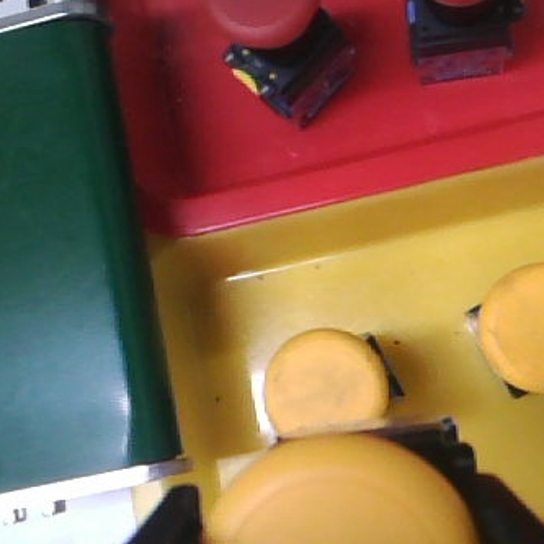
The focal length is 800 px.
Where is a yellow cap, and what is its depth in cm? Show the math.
Pixel: (325, 376)
Edge pixels: (265, 387), (382, 367)
Size in pixels = √((382 - 265)² + (387 - 367)²) = 119 px
Actual size ≈ 3.6 cm
Distance = focal length × actual size / size in pixels = 800 × 3.6 / 119 = 24.2 cm
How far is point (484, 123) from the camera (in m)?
0.31
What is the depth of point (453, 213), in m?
0.30
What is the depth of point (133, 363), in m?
0.26
